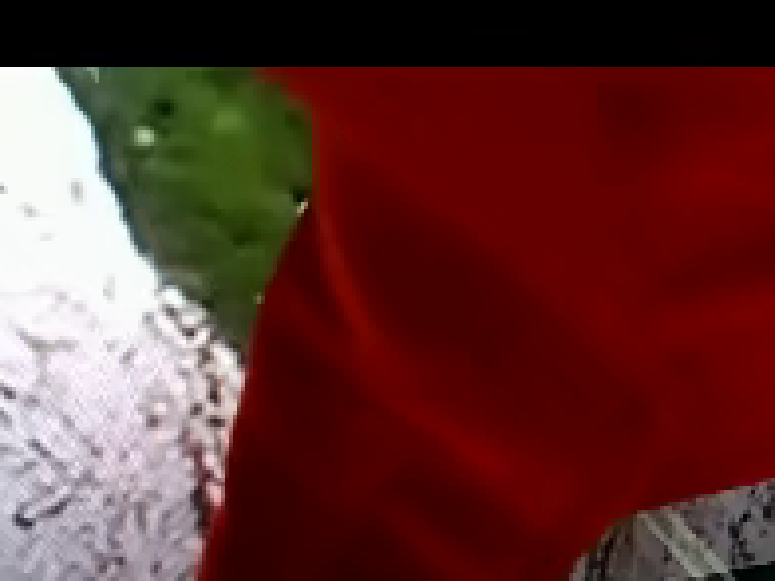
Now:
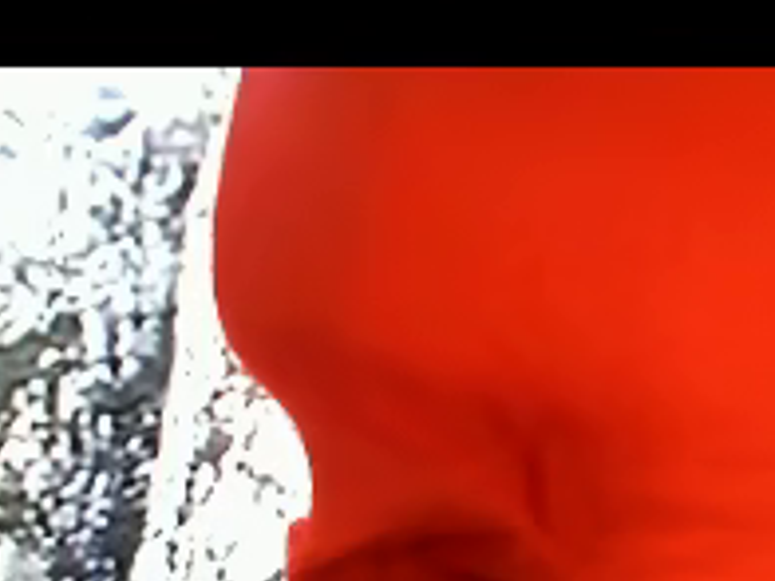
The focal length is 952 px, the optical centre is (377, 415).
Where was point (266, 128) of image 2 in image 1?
out of view
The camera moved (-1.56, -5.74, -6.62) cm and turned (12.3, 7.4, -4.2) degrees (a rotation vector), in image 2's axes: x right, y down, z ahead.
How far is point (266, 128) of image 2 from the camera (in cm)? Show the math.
Match in image 1: out of view, so can't triangulate
Depth: about 15.5 cm
